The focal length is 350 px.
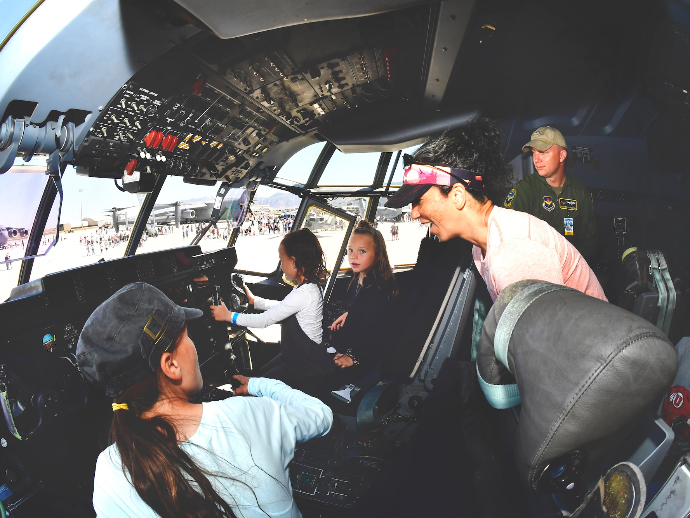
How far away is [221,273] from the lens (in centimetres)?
194

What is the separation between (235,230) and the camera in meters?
2.34

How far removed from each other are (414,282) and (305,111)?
105cm

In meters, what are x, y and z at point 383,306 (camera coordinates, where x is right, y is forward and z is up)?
(0.21, 2.02, -0.27)

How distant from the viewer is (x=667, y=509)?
60 cm

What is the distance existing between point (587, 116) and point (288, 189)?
138 cm

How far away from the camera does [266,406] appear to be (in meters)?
1.00

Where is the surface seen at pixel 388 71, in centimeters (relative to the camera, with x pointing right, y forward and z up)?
(15, 127, 67)

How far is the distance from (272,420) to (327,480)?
2.30ft

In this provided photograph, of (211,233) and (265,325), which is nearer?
(265,325)

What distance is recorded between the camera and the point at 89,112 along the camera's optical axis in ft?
4.21

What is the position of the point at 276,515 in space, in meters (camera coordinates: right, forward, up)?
(-0.19, 0.94, -0.69)

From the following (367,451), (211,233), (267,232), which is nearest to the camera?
(367,451)

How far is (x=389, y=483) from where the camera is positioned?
51.0 inches

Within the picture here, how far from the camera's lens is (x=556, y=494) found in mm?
690

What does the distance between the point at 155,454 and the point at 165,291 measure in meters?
0.95

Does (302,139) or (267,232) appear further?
(267,232)

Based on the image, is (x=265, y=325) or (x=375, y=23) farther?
(x=265, y=325)

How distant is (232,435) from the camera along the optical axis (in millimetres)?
892

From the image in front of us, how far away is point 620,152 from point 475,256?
476mm

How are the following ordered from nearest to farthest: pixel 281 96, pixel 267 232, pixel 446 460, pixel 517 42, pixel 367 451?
pixel 517 42
pixel 446 460
pixel 281 96
pixel 367 451
pixel 267 232

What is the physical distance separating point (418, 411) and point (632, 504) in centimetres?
124

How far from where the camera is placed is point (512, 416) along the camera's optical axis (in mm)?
868
